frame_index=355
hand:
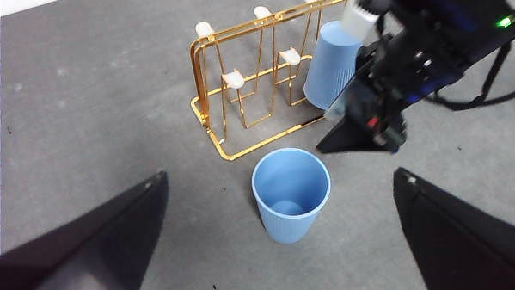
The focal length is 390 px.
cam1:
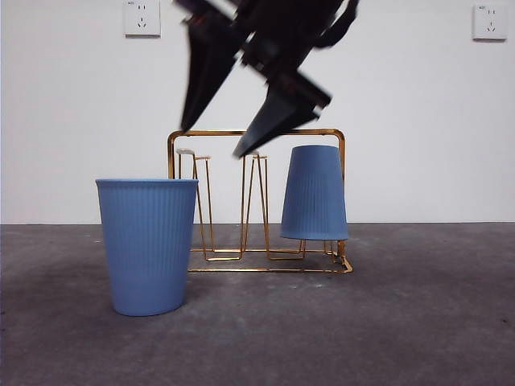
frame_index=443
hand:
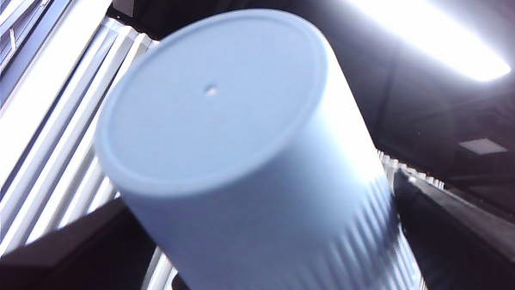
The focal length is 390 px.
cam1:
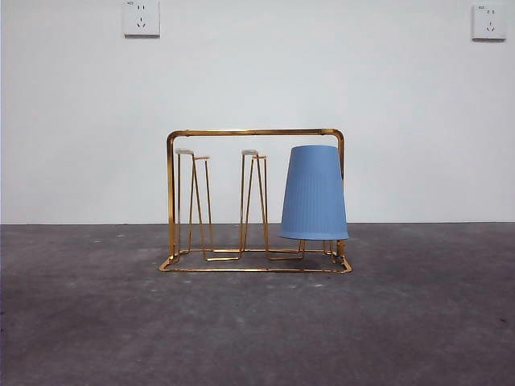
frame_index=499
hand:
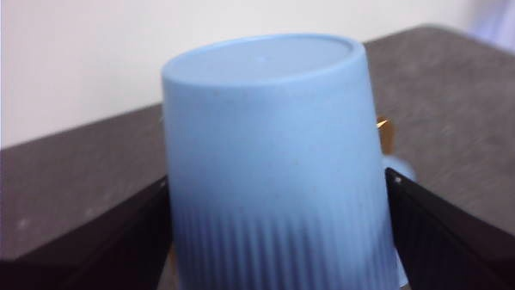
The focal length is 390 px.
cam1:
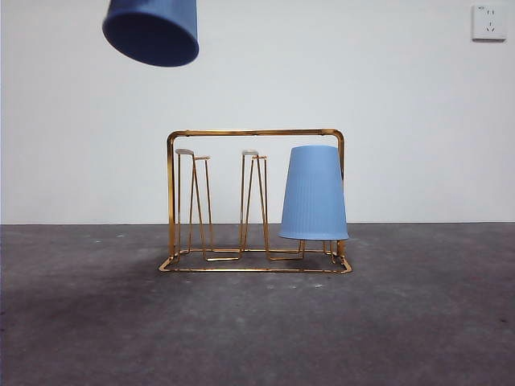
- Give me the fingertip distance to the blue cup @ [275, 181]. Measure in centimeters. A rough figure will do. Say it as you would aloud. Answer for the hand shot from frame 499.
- five centimetres
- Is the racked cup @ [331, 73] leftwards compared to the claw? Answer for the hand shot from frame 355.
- no
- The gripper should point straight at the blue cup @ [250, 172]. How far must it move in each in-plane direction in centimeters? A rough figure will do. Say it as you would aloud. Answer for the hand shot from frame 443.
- one centimetre to the left; three centimetres up
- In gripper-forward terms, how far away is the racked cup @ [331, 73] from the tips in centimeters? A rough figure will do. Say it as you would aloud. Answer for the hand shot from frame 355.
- forty centimetres
